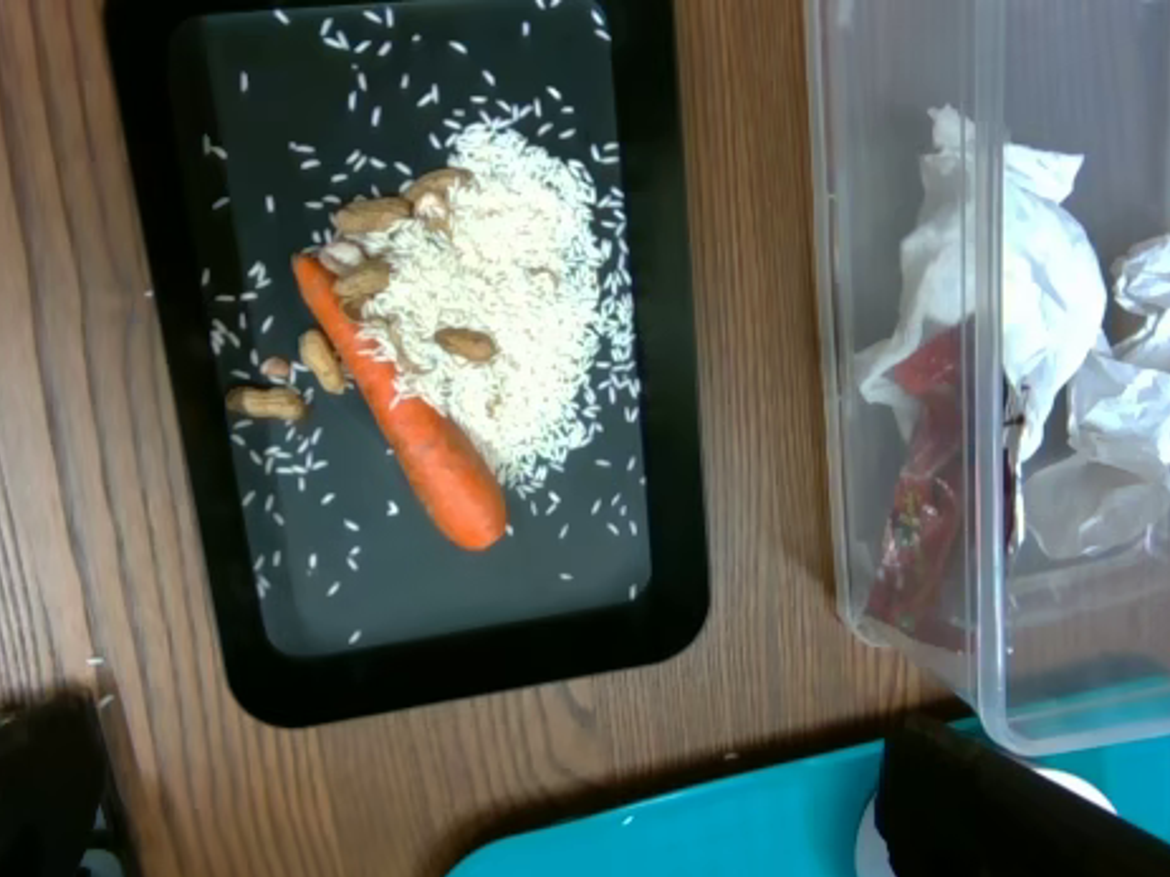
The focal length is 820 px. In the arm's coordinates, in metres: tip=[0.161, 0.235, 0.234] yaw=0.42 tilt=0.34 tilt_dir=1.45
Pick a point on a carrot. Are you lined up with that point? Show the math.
Carrot: pixel (453, 483)
Spot straight below the gripper: (383, 445)
Offset right in the picture ~ 0.025 m
Offset up in the picture ~ -0.012 m
Picture right, in the arm's axes = (cos(yaw), sin(yaw)) = (cos(0.42), sin(0.42)) = (0.913, 0.408)
Picture up, in the arm's axes = (-sin(yaw), cos(yaw)) = (-0.408, 0.913)
Move = offset right * picture right + offset up * picture up = 0.025 * (0.913, 0.408) + (-0.012) * (-0.408, 0.913) = (0.028, -0.001) m
Target = tip + move = (0.161, 0.235) + (0.028, -0.001) = (0.189, 0.234) m
Distance to move = sqrt(0.028**2 + (-0.001)**2) = 0.028 m
Lined up (within 0.02 m)? 0.028 >= 0.02, so no
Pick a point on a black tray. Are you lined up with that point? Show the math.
Black tray: pixel (448, 622)
Spot straight below the gripper: (383, 445)
Offset right in the picture ~ 0.027 m
Offset up in the picture ~ -0.077 m
Picture right, in the arm's axes = (cos(yaw), sin(yaw)) = (cos(0.42), sin(0.42)) = (0.913, 0.408)
Picture up, in the arm's axes = (-sin(yaw), cos(yaw)) = (-0.408, 0.913)
Move = offset right * picture right + offset up * picture up = 0.027 * (0.913, 0.408) + (-0.077) * (-0.408, 0.913) = (0.056, -0.059) m
Target = tip + move = (0.161, 0.235) + (0.056, -0.059) = (0.217, 0.176) m
Distance to move = sqrt(0.056**2 + (-0.059)**2) = 0.081 m
Lined up (within 0.02 m)? 0.081 >= 0.02, so no
